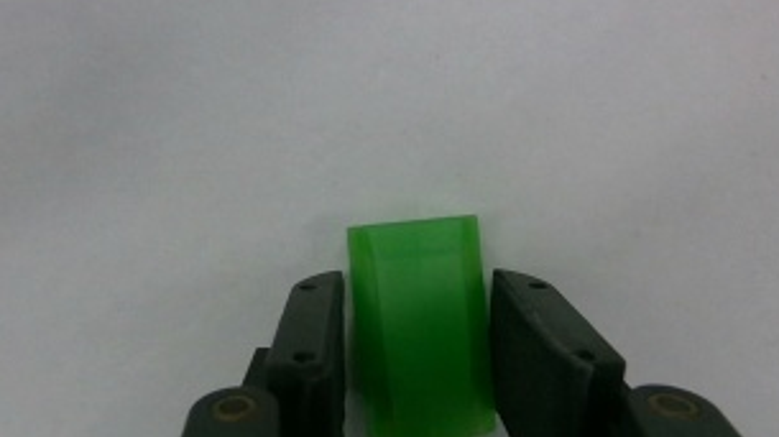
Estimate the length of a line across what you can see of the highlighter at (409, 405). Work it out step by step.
True size ≈ 2.2 cm
Opposite edges: (363, 409), (492, 399)
Apparent size = √((492 − 363)² + (409 − 399)²) = 129 px
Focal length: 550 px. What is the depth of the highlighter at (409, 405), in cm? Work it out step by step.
Distance = focal length × true size ÷ apparent size = 550 × 2.2 ÷ 129 = 9.4 cm
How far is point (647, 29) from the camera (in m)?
0.110
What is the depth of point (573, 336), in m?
0.075
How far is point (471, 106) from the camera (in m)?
0.110
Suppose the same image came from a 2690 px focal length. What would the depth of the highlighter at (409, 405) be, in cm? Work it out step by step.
Distance = focal length × true size ÷ apparent size = 2690 × 2.2 ÷ 129 = 45.9 cm
